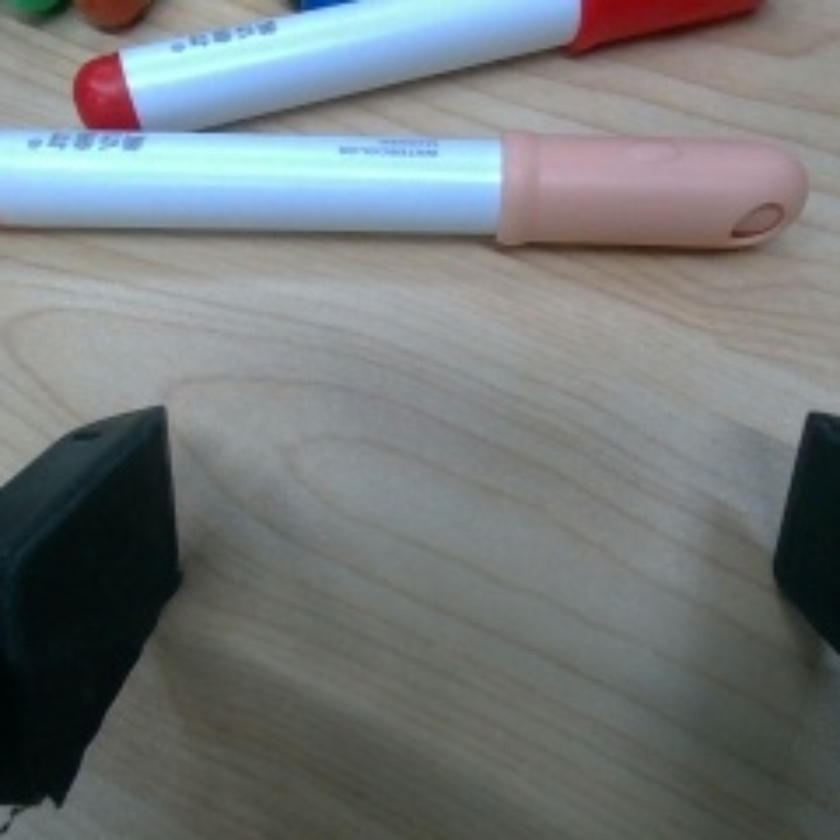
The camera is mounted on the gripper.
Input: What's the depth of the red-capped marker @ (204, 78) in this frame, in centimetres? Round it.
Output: Its depth is about 13cm.
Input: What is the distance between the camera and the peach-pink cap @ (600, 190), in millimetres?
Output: It's 114mm away.
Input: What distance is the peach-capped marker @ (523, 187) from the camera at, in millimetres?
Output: Approximately 114mm.
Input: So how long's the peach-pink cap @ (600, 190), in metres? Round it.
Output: 0.05m, roughly.
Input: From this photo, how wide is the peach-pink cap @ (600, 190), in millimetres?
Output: I'd estimate 15mm.
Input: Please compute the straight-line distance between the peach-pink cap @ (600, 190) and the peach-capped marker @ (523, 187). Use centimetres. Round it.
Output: Around 1cm, point to point.
